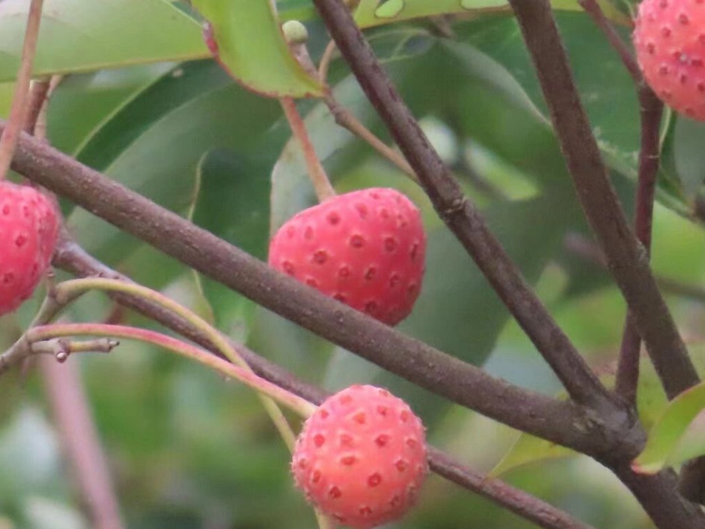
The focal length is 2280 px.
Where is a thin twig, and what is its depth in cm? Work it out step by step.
Location: (641, 230)
Endpoints: (626, 400), (650, 90)
Size in the image = sqrt((650 - 626)**2 + (400 - 90)**2) = 311 px
Actual size ~ 4.2 cm
Distance from the camera = focal length * actual size / size in the image = 2280 * 4.2 / 311 = 30.8 cm
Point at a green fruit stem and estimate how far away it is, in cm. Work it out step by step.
Location: (308, 151)
Endpoints: (285, 97), (328, 198)
Size in the image = sqrt((328 - 285)**2 + (198 - 97)**2) = 110 px
Actual size ~ 1.6 cm
Distance from the camera = focal length * actual size / size in the image = 2280 * 1.6 / 110 = 33.2 cm
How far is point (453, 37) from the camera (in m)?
0.373
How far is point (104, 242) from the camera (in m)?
0.385
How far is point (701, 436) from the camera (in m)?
0.280
